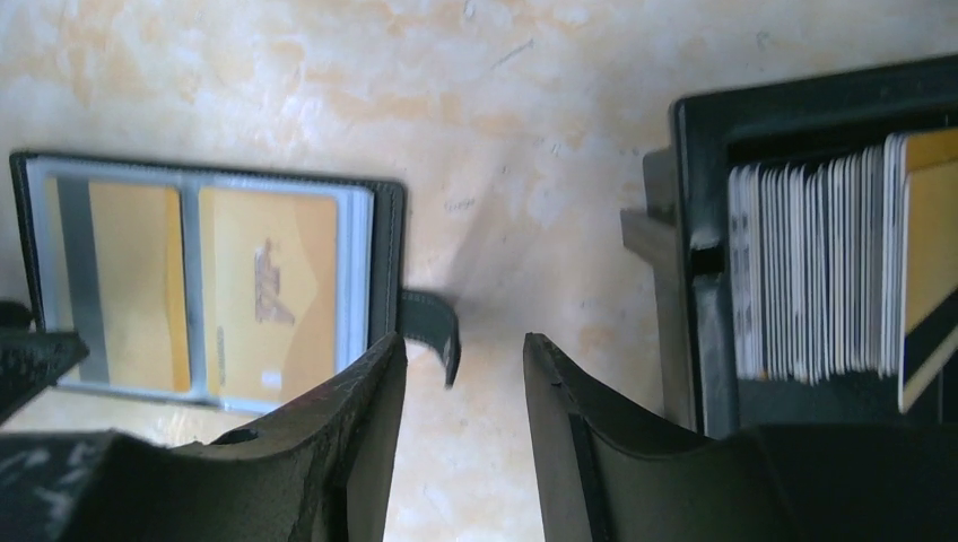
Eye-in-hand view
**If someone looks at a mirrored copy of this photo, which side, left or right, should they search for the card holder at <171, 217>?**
Right

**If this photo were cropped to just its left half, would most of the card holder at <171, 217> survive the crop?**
Yes

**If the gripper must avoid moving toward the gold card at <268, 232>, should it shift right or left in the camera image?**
Right

